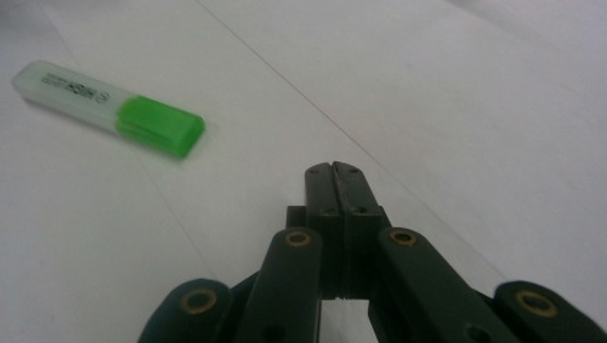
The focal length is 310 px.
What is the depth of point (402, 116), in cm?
16.3
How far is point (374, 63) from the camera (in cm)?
18.2
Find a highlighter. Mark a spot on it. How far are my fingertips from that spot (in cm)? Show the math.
Where the fingertips would meet: pixel (327, 195), depth ≈ 11.2 cm
Highlighter: pixel (159, 125), depth ≈ 15.3 cm
Ahead = object depth - fingertip depth = 15.3 - 11.2 = 4.1 cm
Right of the fingertips ≈ -8.0 cm
Down from the fingertips ≈ -3.2 cm
Distance = sqrt(ahead^2 + right^2 + down^2) = sqrt(4.1^2 + (-8.0)^2 + (-3.2)^2) = 9.5 cm
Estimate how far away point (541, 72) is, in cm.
17.2
